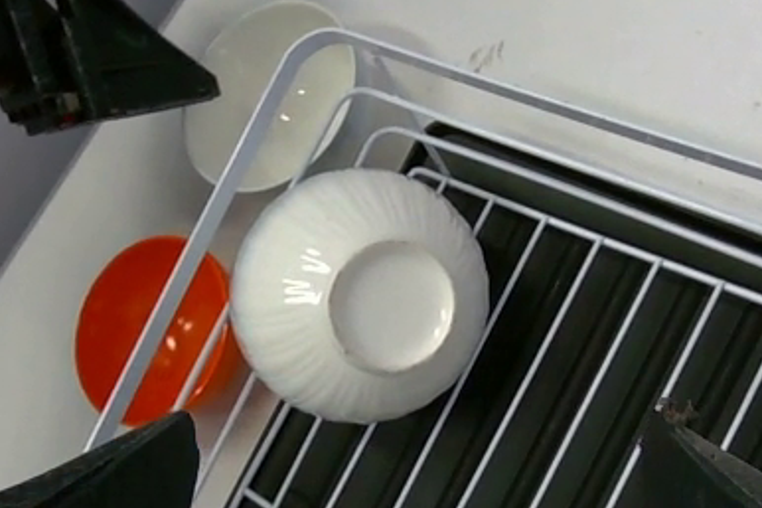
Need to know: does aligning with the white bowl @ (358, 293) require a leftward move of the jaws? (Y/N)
Y
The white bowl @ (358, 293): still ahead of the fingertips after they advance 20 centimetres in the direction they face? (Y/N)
N
